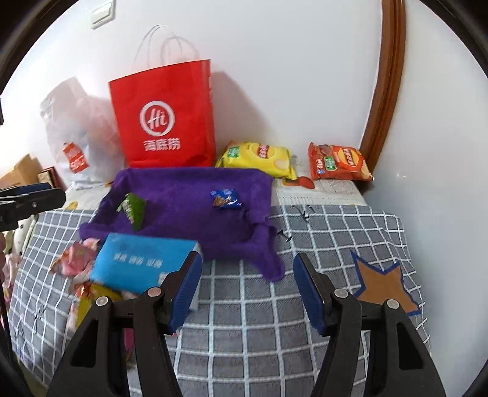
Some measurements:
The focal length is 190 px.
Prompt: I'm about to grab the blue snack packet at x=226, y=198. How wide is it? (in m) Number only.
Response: 0.05

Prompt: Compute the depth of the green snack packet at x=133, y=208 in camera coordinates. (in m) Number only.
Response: 0.29

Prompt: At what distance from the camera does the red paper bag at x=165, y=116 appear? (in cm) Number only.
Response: 34

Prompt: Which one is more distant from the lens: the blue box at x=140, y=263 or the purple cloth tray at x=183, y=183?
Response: purple cloth tray

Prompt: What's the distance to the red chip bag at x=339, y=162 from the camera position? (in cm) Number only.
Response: 45

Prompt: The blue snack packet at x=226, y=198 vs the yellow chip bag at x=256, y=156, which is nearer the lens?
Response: blue snack packet

